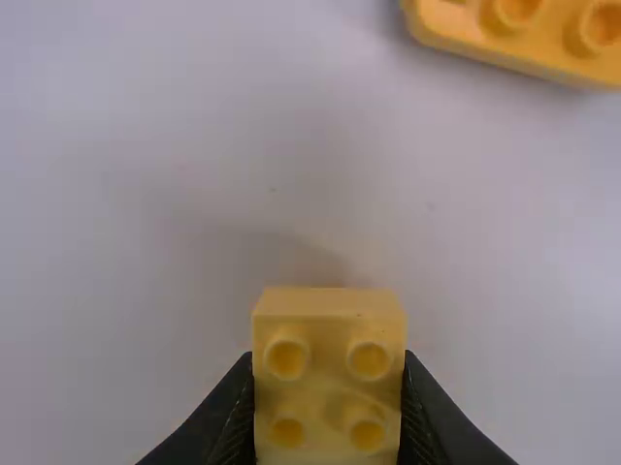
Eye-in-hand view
**Question:** How far from the camera would you say the yellow block at pixel column 329, row 325 is in mm?
**Answer:** It's 77 mm away.

**Question:** distance camera the point at column 54, row 446
(in mm)
**Answer:** It's 127 mm away.

**Question:** what depth is the point at column 455, row 360 at
(in mm)
**Answer:** 115 mm from the camera.

**Question:** If you measured straight from the yellow block at pixel column 329, row 325 to the point at column 589, row 277 with a ruler, what would you get in mm?
**Answer:** ~81 mm

